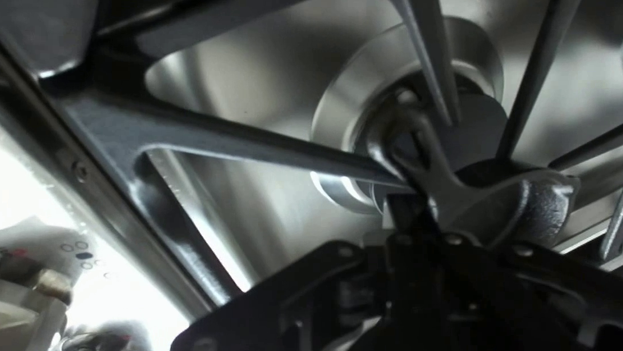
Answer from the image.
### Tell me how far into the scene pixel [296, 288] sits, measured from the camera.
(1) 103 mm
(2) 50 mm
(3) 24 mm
1

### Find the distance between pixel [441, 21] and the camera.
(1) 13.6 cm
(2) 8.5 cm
1

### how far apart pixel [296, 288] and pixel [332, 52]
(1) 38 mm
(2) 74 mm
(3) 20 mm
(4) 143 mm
4

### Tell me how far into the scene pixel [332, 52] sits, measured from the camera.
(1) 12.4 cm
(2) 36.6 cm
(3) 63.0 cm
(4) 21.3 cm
4

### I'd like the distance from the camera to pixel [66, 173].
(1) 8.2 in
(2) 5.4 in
2

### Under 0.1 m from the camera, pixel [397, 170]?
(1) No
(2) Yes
1

